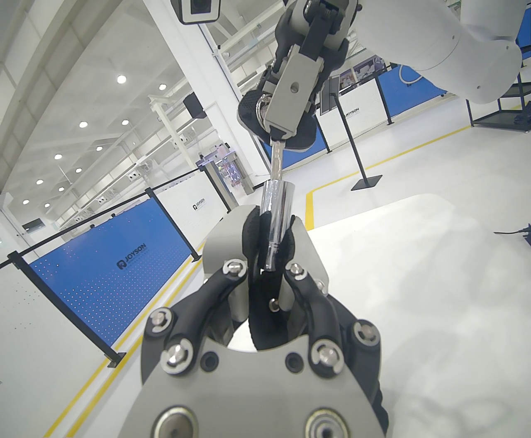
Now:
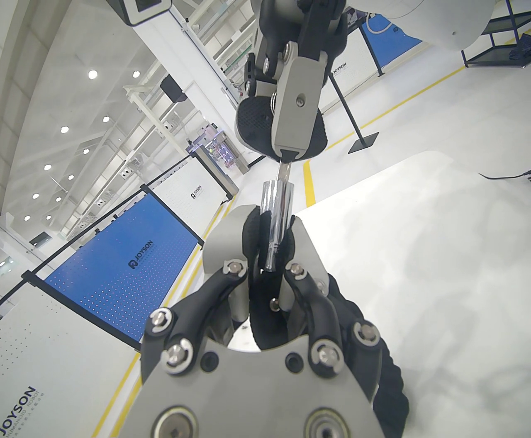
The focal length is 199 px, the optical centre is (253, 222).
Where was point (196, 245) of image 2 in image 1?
[189, 256]
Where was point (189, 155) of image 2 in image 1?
[198, 168]
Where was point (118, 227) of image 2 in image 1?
[114, 225]
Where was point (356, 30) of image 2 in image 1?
[372, 80]
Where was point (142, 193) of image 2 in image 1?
[146, 196]
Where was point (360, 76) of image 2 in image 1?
[371, 122]
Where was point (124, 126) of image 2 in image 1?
[141, 131]
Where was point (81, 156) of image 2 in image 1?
[94, 152]
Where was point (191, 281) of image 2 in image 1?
[177, 290]
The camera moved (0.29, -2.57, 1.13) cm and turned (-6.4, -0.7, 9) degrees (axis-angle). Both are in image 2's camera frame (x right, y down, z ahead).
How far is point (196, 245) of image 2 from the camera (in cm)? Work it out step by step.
Match in image 1: (189, 256)
Lens distortion: small
With the camera's turn undone = (189, 256) rotated by (6.4, 0.7, -9) degrees = (197, 243)
Shift in y = 243 − 245 = -2 px, too small to triangulate
Estimated depth ≈ 296.4 cm
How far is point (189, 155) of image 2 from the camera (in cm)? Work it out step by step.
Match in image 1: (198, 168)
Lens distortion: small
With the camera's turn undone = (198, 168) rotated by (6.4, 0.7, -9) degrees = (189, 153)
Shift in y = 153 − 155 = -2 px, too small to triangulate
Estimated depth ≈ 371.6 cm
